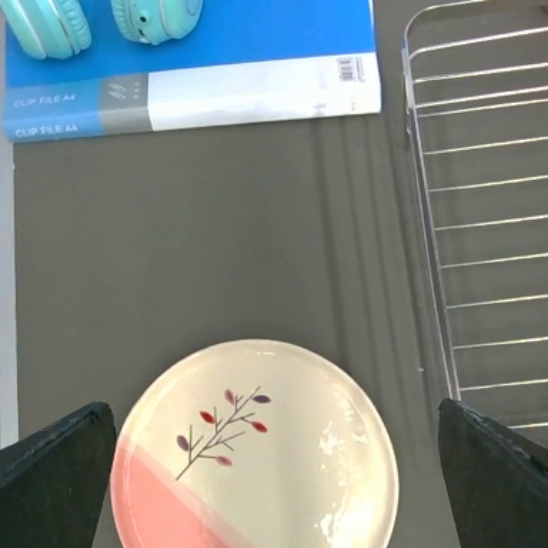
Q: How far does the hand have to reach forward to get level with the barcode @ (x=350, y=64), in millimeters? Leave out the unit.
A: 382
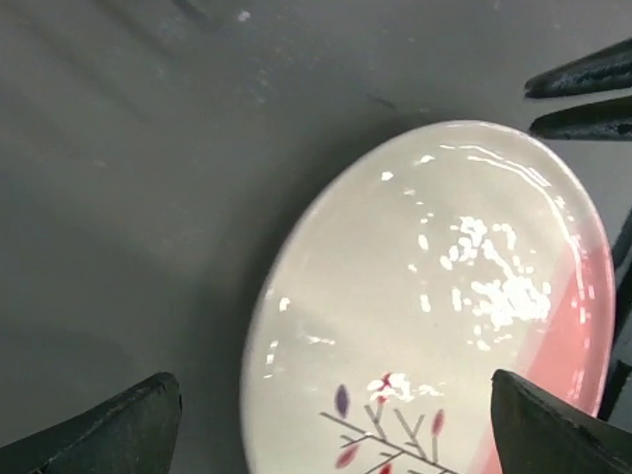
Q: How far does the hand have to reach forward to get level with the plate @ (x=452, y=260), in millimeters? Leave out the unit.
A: 88
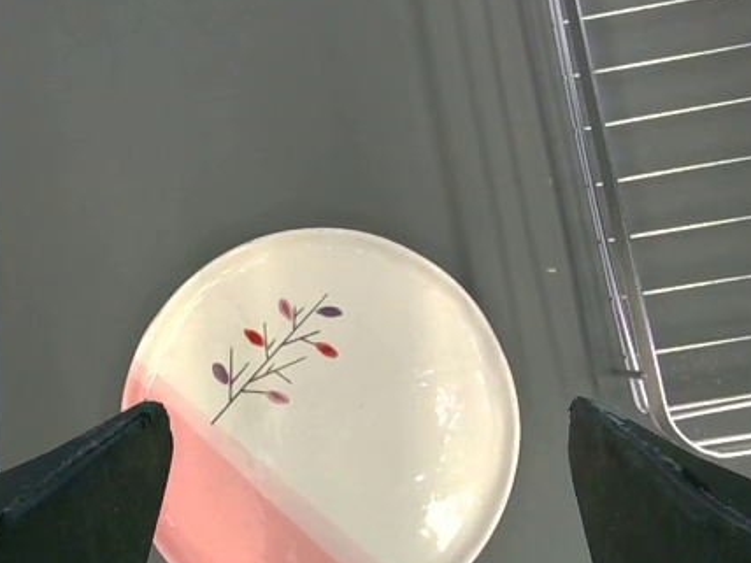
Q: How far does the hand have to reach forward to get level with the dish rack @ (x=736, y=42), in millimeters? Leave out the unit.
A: 283
